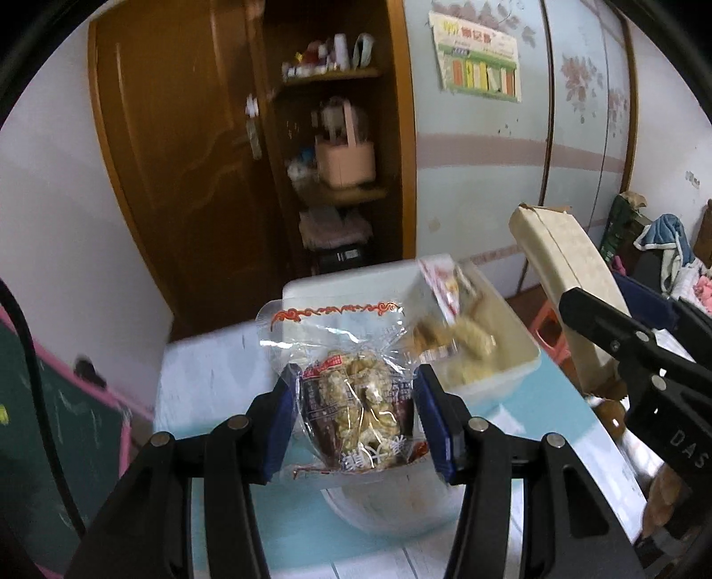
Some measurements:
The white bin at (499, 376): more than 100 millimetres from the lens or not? yes
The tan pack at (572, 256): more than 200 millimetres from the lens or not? no
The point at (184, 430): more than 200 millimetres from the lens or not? yes
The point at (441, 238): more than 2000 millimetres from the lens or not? no
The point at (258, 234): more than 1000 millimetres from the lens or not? yes
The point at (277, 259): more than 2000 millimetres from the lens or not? no
